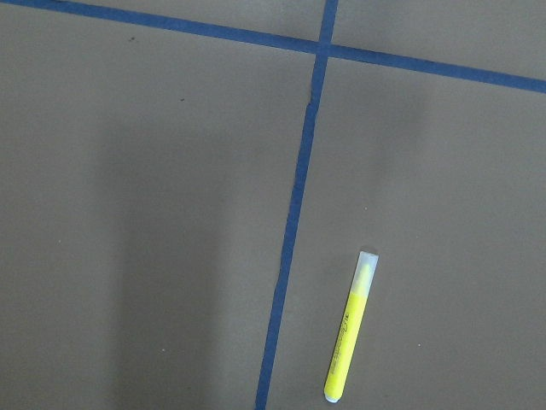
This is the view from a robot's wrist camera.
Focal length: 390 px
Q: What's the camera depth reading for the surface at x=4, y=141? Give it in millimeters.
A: 336
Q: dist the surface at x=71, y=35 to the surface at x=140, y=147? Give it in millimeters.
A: 108
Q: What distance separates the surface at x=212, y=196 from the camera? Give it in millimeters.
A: 338
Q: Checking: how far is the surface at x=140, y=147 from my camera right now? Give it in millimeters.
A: 335
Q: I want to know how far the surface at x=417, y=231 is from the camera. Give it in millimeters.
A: 337
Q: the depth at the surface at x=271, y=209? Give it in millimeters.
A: 338
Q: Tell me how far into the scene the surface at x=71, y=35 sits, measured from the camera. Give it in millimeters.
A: 329
